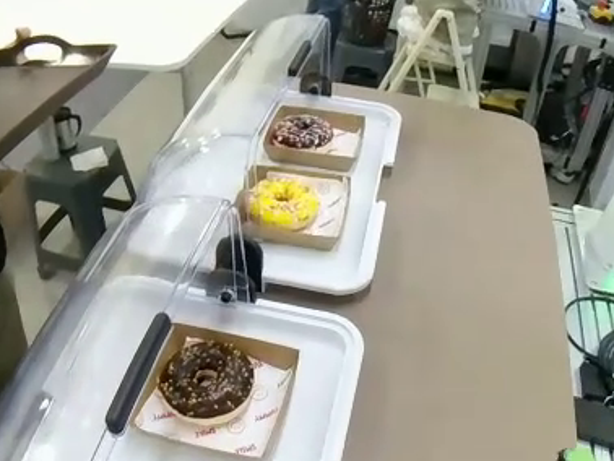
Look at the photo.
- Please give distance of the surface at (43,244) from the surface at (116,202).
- Straight line: 0.31 m.
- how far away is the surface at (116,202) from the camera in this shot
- 2.09 m, roughly.
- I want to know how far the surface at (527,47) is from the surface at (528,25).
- They're about 0.73 m apart.
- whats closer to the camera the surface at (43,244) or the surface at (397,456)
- The surface at (397,456), by the look of it.
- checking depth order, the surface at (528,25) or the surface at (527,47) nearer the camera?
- The surface at (528,25), it seems.
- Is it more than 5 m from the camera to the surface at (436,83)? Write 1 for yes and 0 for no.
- 0
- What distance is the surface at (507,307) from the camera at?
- It's 0.69 m away.
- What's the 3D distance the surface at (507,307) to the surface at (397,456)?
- About 0.26 m, straight-line.
